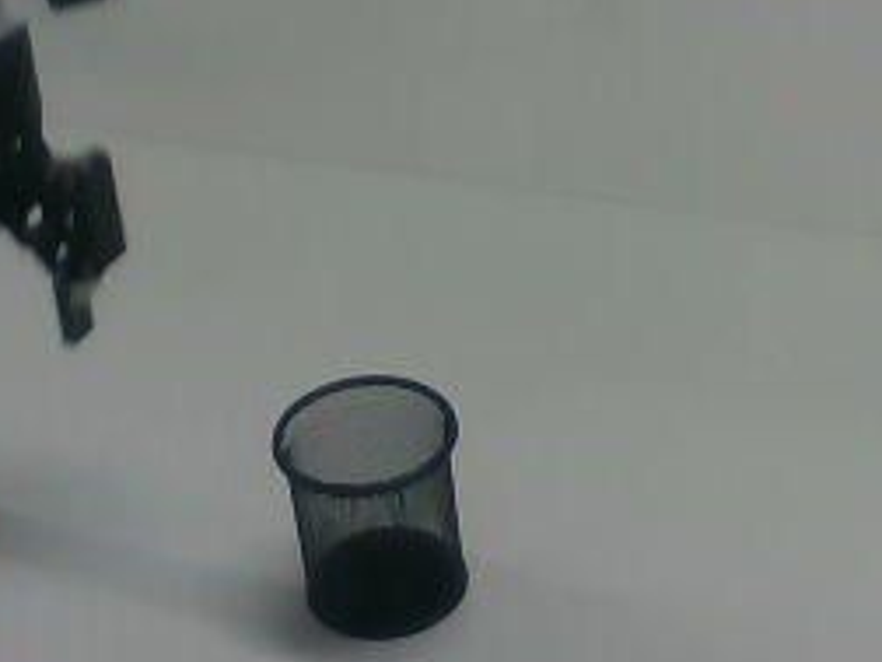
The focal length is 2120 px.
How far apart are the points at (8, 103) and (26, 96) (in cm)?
1.2
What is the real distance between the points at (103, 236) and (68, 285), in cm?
3.1
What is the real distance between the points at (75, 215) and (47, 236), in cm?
2.8
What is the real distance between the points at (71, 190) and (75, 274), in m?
0.052
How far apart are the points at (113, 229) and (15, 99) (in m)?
0.082
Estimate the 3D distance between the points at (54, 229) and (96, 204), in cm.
3.3
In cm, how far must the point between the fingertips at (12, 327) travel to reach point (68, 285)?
5.8
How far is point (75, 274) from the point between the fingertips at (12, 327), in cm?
6.6
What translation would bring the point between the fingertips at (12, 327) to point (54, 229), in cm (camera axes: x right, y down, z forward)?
2.7, -5.0, -4.8
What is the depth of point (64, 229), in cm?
105.9
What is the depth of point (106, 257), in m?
1.042
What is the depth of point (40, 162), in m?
1.028
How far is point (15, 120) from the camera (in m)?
1.015
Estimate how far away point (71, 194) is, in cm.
101.9
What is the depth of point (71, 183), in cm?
101.4
